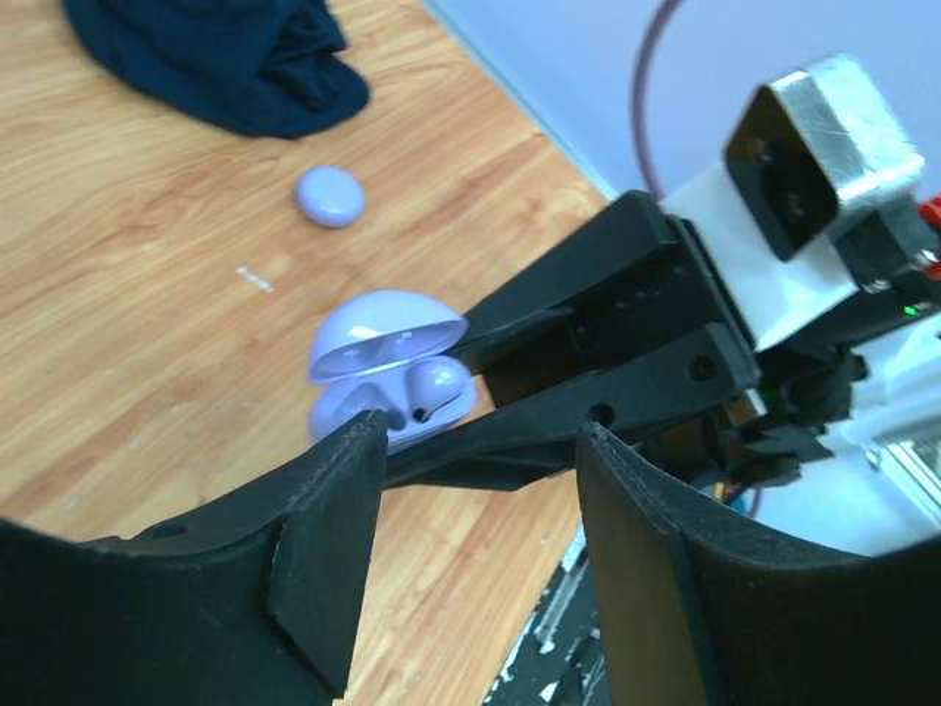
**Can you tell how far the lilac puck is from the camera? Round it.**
Approximately 42 cm.

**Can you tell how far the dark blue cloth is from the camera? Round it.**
Approximately 39 cm.

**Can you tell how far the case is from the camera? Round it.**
Approximately 15 cm.

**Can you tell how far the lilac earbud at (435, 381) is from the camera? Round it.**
Approximately 16 cm.

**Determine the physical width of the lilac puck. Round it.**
Around 5 cm across.

